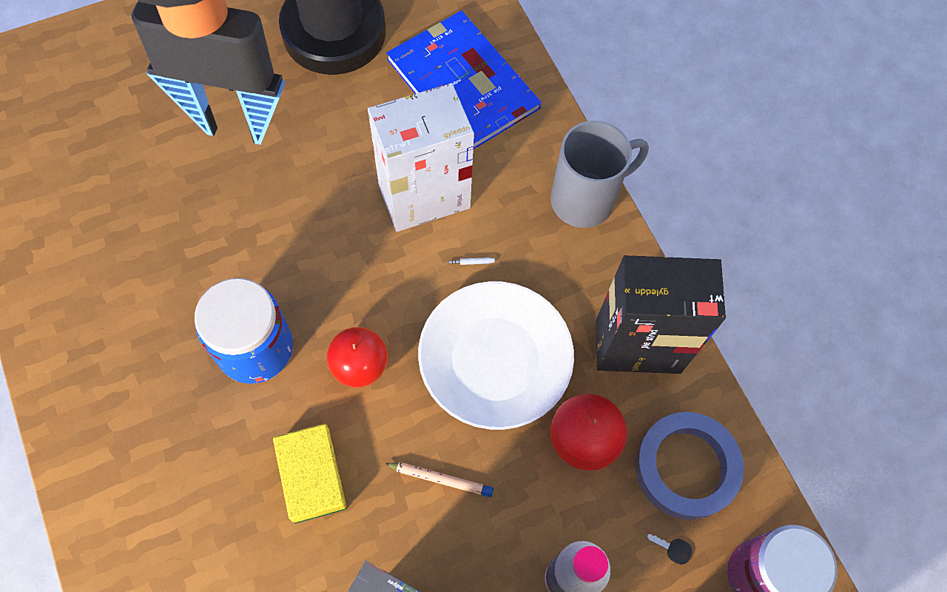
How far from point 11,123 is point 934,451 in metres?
1.63

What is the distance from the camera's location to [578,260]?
3.508 ft

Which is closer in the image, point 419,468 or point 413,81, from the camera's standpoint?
point 419,468

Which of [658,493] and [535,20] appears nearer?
[658,493]

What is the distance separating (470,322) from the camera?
1030 millimetres

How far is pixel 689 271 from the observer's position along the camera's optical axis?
2.855 ft

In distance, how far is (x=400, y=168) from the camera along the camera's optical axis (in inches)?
37.23

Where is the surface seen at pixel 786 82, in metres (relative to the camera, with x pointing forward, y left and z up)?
(1.997, -0.696, 0.474)

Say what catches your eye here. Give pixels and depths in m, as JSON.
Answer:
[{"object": "box", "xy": [423, 155], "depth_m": 0.940}, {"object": "jar", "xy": [243, 330], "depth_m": 0.909}]

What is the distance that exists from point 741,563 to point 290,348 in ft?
1.72

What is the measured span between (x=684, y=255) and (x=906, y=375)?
48.2 centimetres

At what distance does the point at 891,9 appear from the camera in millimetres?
2081

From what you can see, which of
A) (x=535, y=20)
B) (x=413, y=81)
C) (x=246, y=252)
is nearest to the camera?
(x=246, y=252)

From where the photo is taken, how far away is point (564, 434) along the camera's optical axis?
0.93 m

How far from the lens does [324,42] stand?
1135 mm

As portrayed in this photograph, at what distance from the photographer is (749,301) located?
1.79 m

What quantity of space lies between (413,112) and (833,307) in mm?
1177

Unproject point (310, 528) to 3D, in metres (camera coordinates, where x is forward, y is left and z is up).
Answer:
(0.944, 0.171, -0.244)
